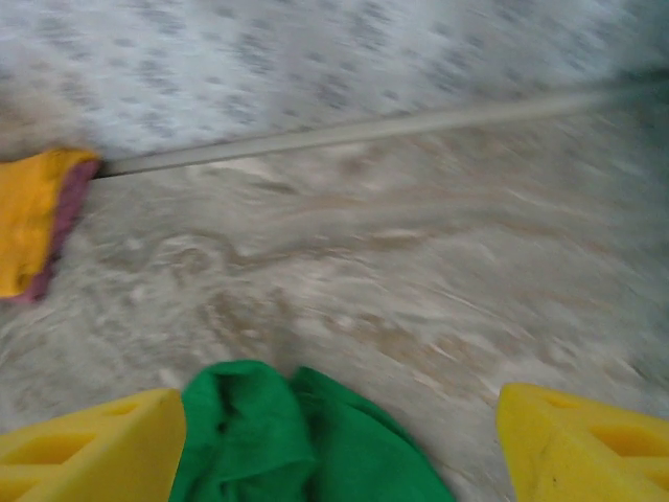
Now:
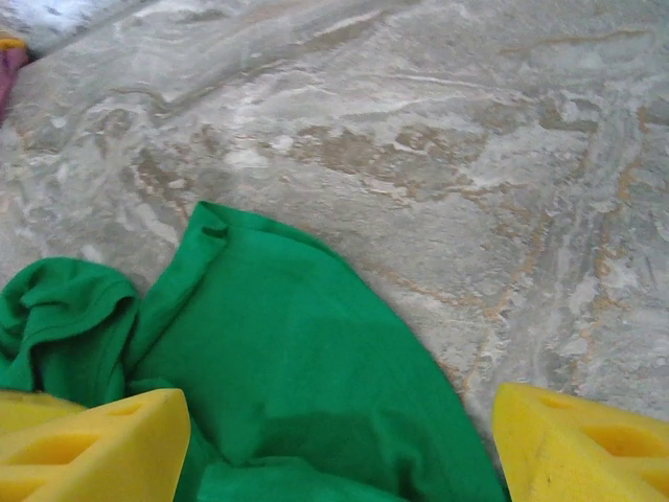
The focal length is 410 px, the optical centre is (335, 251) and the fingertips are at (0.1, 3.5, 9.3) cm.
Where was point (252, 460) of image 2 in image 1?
out of view
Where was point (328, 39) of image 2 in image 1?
[383, 242]
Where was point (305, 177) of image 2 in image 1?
[363, 355]
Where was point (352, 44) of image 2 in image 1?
[403, 253]
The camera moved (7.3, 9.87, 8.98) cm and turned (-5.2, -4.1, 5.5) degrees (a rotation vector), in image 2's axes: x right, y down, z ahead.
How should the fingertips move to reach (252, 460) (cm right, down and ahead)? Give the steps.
Match in image 1: out of view, so can't triangulate
Depth ~ 20.7 cm
Right of the camera ~ -4.3 cm
Down from the camera ~ 10.7 cm
From the fingertips = (right, down, depth) - fingertips = (-4.3, 10.7, 20.7) - (0.1, 3.5, 9.3) = (-4.4, 7.2, 11.4) cm
Would the fingertips close on that exact spot? no
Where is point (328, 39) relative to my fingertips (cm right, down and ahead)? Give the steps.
Match in image 1: (383, 242)
Lens distortion: small
Corrected for the turn = (383, 242) rotated by (5.2, 4.1, -5.5) degrees = (411, 198)
Parallax in y = 198 - 39 = 159 px
Pixels from centre = 198 - 251 = -53 px
Depth = (focal length * move down - pixels from centre * move ahead) / parallax = (410 * 9.87 - (-53) * 8.98) / 159 = (4046.7 - (-475.94)) / 159 = 4522.64 / 159 = 28.4 cm
Right of the camera ~ -0.5 cm
Down from the camera ~ -14.8 cm
From the fingertips = (right, down, depth) - fingertips = (-0.5, -14.8, 28.4) - (0.1, 3.5, 9.3) = (-0.6, -18.3, 19.1) cm
Would the fingertips close on that exact spot? no
